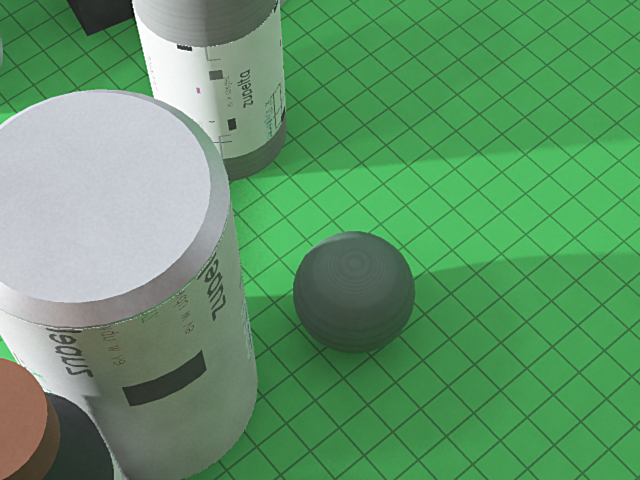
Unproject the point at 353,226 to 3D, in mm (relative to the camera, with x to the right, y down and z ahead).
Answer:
(12, -5, 391)

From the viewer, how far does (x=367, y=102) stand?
418 millimetres

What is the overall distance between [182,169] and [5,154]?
0.043m

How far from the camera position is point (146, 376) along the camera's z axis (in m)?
0.270

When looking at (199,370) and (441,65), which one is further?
(441,65)

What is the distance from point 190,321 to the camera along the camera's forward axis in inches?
10.26

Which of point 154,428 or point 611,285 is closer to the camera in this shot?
point 154,428

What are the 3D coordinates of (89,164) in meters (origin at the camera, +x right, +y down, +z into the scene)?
(-0.054, -0.018, 0.258)

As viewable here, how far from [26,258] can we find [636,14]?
0.951 ft

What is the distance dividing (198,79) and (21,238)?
11.7cm

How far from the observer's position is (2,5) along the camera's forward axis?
1.459 feet

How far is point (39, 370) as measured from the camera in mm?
272

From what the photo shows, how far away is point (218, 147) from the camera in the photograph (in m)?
0.382

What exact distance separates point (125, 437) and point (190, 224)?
8.2cm

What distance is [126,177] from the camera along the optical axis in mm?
256

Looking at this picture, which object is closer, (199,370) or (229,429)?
(199,370)

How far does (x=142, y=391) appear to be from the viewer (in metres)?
0.277
